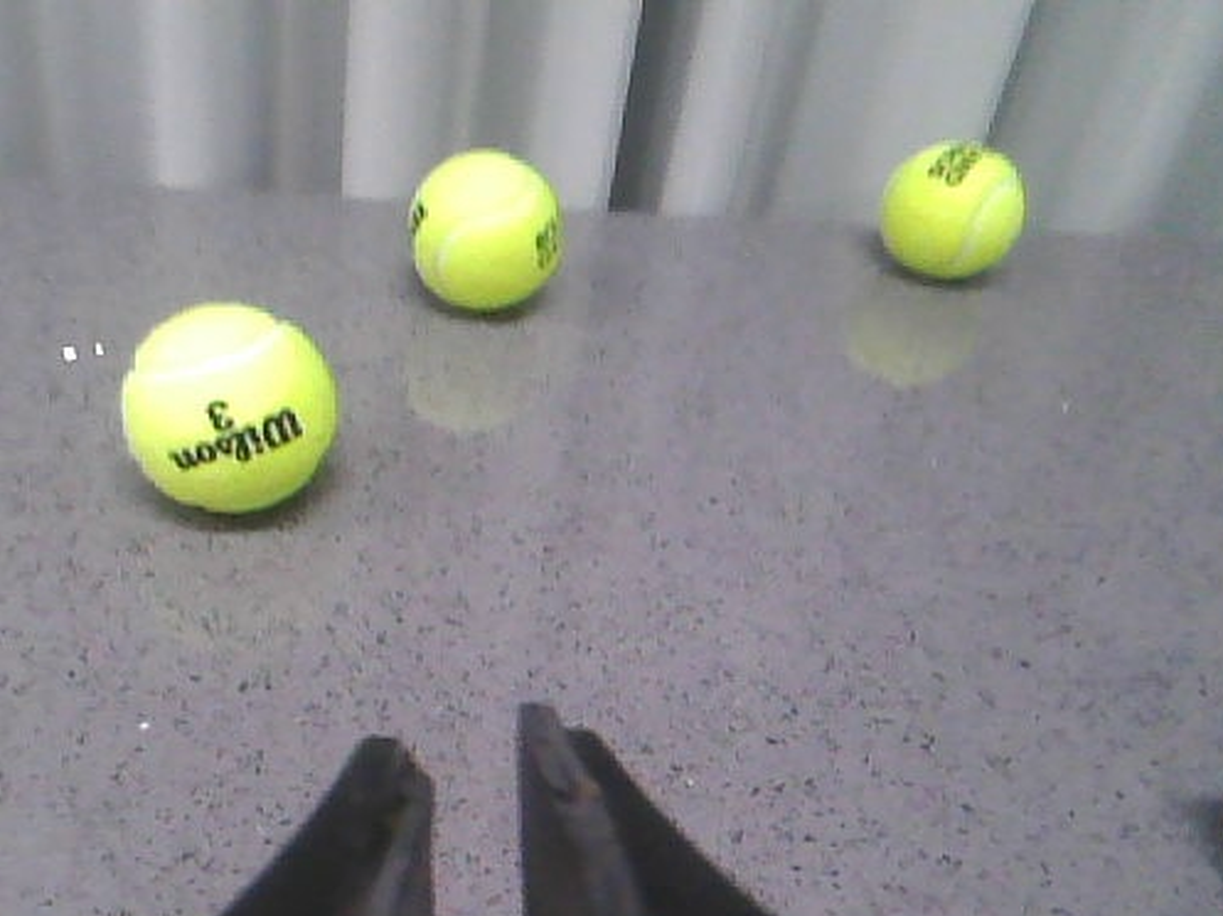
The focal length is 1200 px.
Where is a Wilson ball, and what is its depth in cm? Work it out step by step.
Location: (227, 395)
Edge pixels: (131, 368), (327, 450)
Apparent size = sqrt((327 - 131)^2 + (450 - 368)^2) = 212 px
Physical size: about 6.7 cm
Depth = focal length * physical size / apparent size = 1200 * 6.7 / 212 = 37.9 cm
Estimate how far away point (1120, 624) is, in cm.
40.3
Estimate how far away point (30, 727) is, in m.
0.331
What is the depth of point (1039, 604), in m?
0.409
